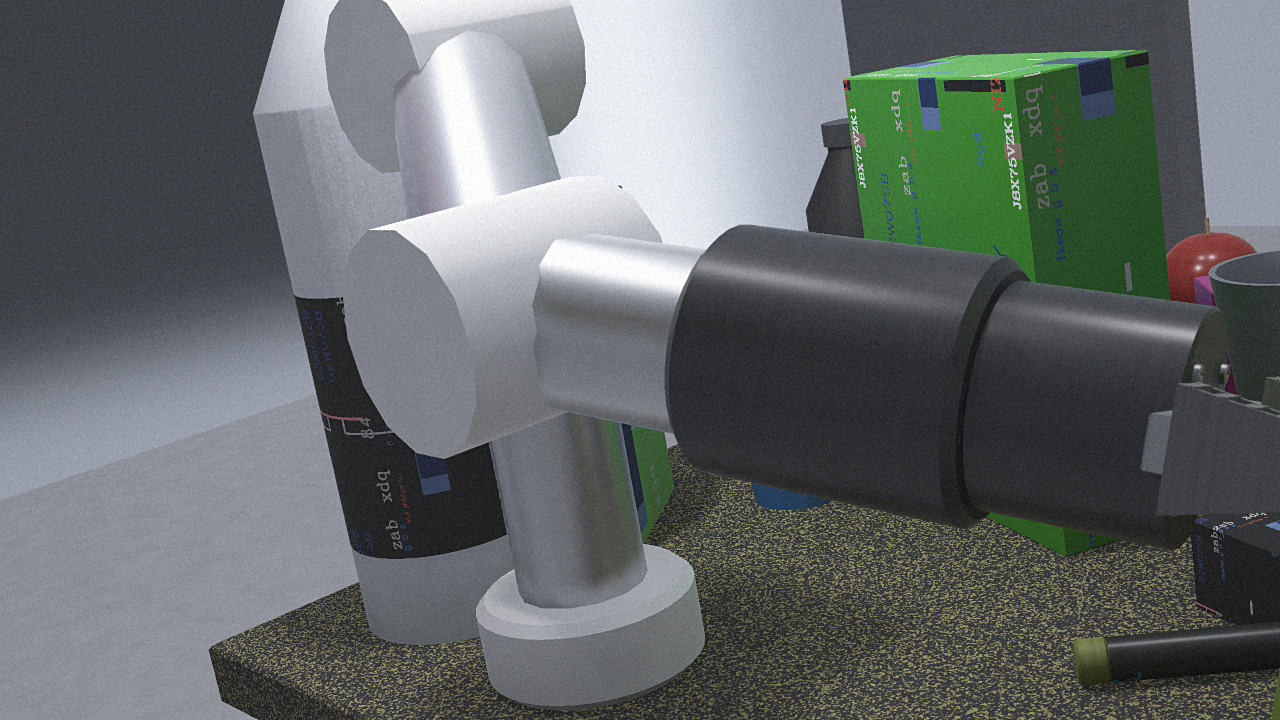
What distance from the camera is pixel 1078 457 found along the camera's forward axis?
341mm

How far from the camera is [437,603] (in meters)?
0.656

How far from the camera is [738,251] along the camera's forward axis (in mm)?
389

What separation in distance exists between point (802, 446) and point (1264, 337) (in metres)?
0.415

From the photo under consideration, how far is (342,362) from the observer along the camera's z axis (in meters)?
0.638

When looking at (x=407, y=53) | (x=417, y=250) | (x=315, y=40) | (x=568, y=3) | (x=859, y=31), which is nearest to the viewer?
(x=417, y=250)

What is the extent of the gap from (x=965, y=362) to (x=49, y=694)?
311.5 cm

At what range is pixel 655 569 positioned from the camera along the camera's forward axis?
0.607 m

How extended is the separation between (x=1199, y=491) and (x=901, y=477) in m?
0.084

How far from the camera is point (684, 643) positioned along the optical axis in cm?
58.7

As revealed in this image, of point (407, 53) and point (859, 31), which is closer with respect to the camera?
point (407, 53)

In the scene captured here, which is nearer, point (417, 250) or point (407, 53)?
point (417, 250)

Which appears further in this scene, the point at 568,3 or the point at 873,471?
the point at 568,3

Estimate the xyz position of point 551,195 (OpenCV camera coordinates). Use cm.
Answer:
(-2.5, -4.7, 44.3)

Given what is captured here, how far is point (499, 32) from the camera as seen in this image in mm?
549

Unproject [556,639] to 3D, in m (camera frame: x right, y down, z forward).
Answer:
(-0.031, 0.103, 0.567)

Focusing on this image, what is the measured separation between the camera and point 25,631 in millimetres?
3504

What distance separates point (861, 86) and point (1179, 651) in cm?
30.7

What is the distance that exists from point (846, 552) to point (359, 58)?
302 mm

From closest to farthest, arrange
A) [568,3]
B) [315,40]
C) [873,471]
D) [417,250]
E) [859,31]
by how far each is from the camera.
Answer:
[873,471] < [417,250] < [568,3] < [315,40] < [859,31]

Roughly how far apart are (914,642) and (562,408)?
222 millimetres

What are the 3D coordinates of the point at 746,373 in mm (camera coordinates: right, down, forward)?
(26, 3, 374)

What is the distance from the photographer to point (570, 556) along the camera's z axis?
578 mm
